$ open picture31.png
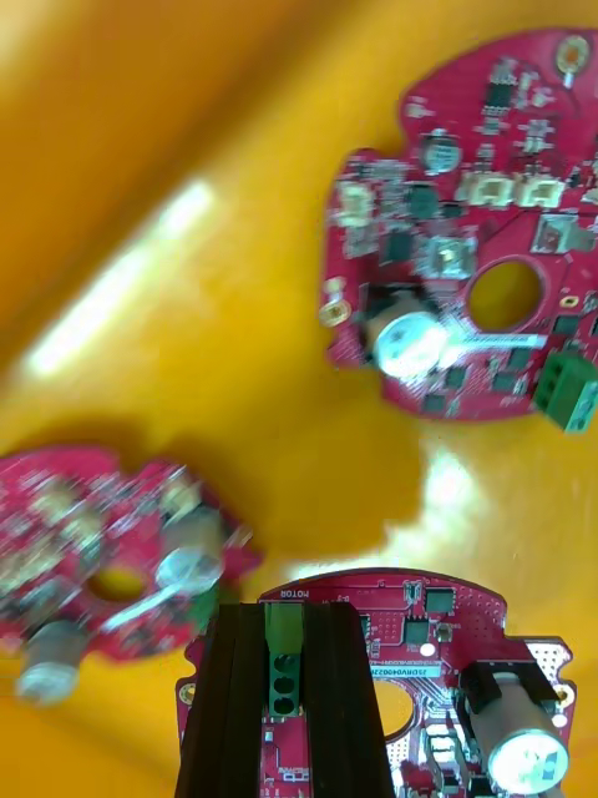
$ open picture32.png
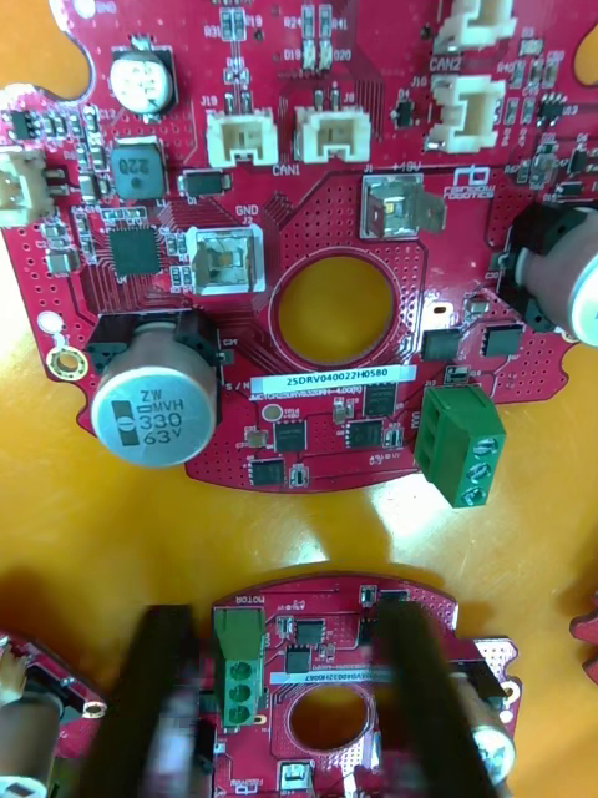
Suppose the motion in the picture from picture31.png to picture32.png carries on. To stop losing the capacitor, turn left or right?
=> left
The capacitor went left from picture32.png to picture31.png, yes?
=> no
